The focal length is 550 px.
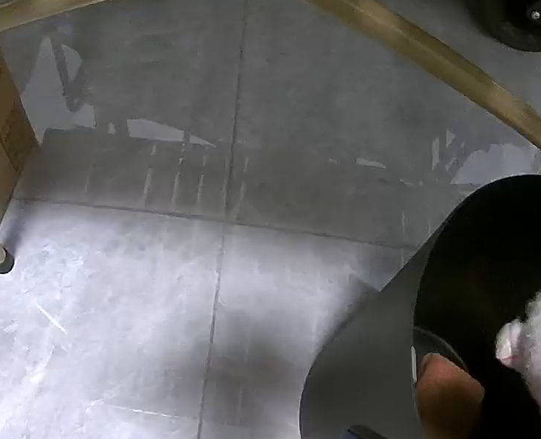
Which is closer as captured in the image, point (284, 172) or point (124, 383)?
point (124, 383)

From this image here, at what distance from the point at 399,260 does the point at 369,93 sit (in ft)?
0.706

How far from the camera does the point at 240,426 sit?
1.569 ft

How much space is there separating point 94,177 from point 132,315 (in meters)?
0.157

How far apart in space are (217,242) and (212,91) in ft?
0.621

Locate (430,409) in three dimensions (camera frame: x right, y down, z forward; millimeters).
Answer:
(154, 169, 478)

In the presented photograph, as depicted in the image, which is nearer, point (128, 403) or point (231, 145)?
point (128, 403)

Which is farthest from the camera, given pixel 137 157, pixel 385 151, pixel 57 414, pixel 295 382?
pixel 385 151

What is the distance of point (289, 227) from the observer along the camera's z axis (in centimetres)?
57.0

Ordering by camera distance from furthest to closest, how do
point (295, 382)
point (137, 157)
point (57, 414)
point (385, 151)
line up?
point (385, 151)
point (137, 157)
point (295, 382)
point (57, 414)

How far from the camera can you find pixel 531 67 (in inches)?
29.32

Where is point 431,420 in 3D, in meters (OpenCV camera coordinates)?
(0.156, 0.178, 0.473)

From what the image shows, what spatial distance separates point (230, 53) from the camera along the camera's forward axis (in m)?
0.657

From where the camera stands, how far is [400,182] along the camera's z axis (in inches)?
24.25

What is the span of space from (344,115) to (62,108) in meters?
0.325

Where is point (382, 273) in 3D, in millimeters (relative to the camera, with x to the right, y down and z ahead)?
(117, 53, 566)

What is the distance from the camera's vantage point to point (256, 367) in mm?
504

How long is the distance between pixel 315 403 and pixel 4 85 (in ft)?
1.290

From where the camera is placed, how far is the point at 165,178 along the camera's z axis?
0.571 meters

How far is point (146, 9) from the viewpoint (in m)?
0.673

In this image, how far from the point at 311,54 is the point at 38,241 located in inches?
15.71

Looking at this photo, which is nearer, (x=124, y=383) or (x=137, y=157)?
(x=124, y=383)

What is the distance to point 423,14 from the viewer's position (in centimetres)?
74.8
